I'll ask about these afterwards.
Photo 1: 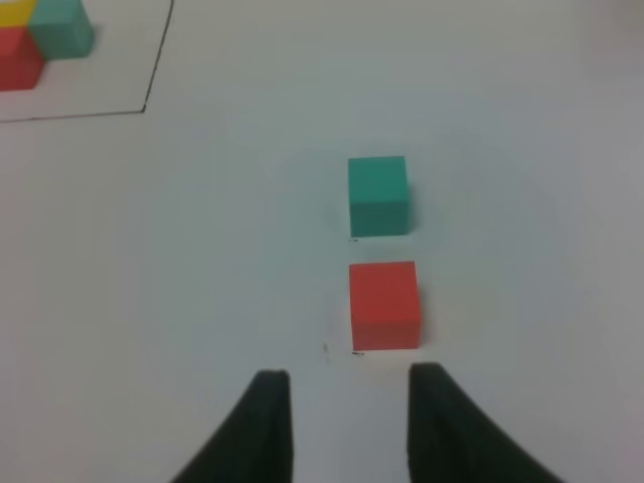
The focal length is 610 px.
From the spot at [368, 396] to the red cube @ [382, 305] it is 6 centimetres.
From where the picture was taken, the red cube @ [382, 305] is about 35 centimetres away.
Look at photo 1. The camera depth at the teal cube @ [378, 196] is 40 centimetres.
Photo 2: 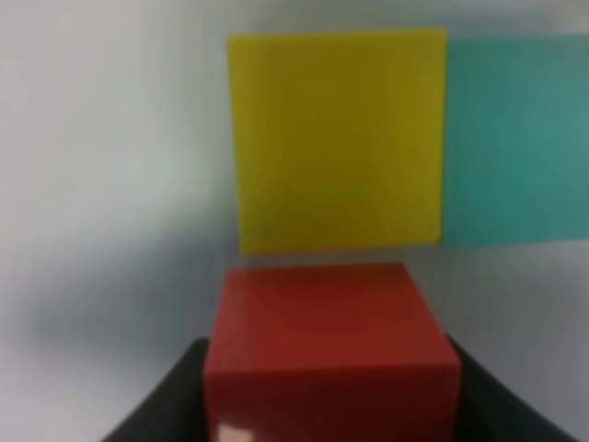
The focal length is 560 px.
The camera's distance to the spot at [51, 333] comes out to 15 centimetres.
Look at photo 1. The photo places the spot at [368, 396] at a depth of 36 centimetres.
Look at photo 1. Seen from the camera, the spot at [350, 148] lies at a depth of 48 centimetres.
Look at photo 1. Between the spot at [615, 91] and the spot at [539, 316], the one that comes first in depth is the spot at [539, 316].
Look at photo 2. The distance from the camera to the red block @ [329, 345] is 10 centimetres.
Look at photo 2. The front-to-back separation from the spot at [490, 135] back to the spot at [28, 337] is 2 centimetres.
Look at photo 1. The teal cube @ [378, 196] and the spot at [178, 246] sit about 15 centimetres from each other.
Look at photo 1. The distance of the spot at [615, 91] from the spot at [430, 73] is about 15 centimetres.
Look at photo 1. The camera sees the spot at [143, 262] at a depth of 43 centimetres.
